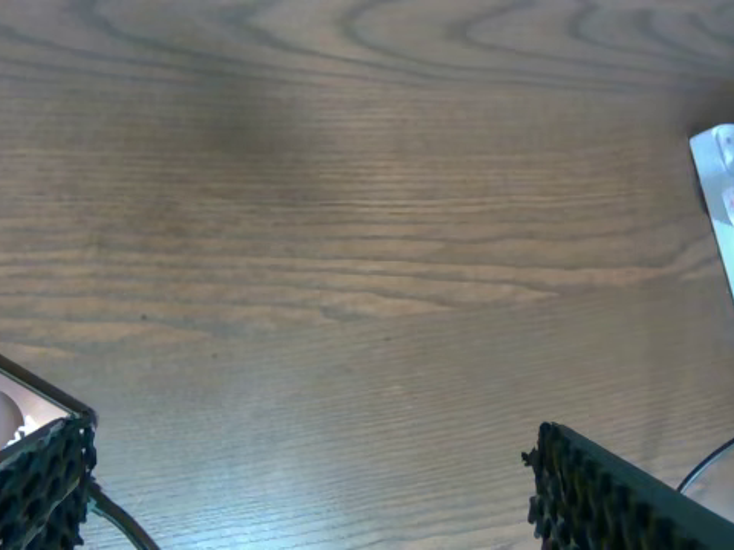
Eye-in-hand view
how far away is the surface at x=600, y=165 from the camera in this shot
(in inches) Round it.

20

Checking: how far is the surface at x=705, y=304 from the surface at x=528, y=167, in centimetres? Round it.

23

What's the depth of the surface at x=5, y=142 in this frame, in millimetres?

308

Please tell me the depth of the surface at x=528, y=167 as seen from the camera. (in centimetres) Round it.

46

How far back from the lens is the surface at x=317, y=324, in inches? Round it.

14

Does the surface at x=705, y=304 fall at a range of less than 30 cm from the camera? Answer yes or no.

No.

